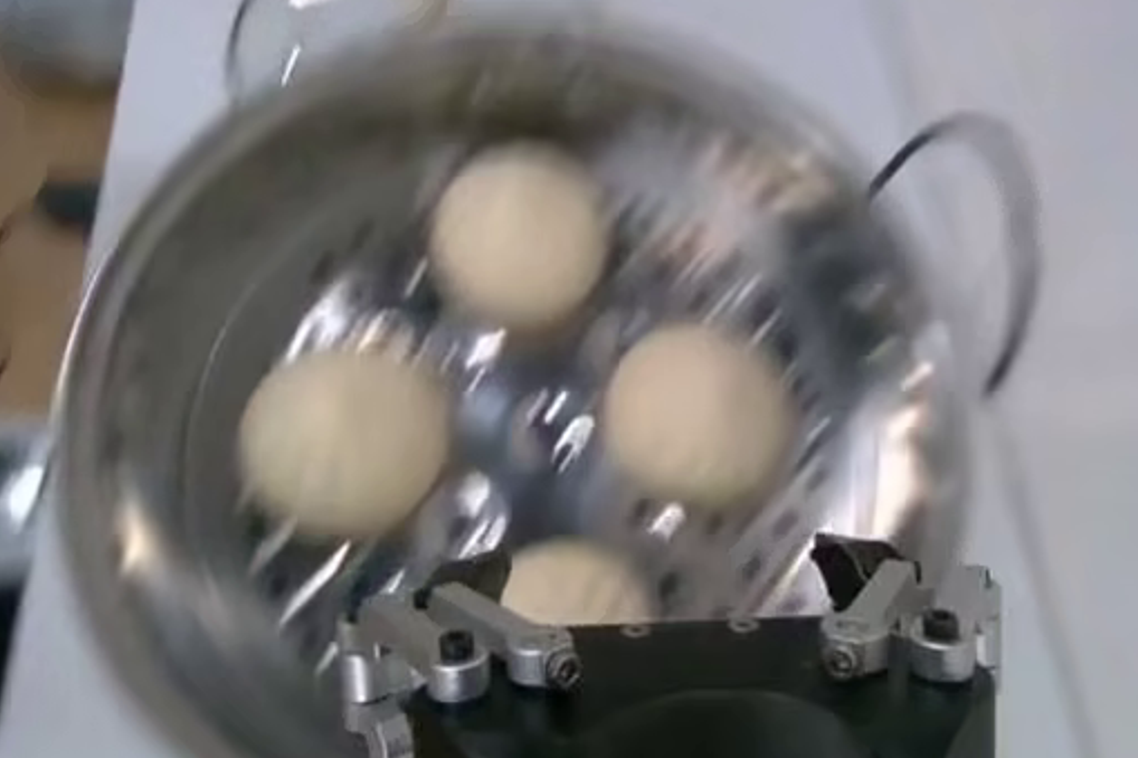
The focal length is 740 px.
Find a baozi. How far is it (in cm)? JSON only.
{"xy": [517, 231], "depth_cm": 29.8}
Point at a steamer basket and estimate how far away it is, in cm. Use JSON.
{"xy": [150, 343], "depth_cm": 26.5}
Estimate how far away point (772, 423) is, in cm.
28.6
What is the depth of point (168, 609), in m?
0.235
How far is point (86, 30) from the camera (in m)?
1.298
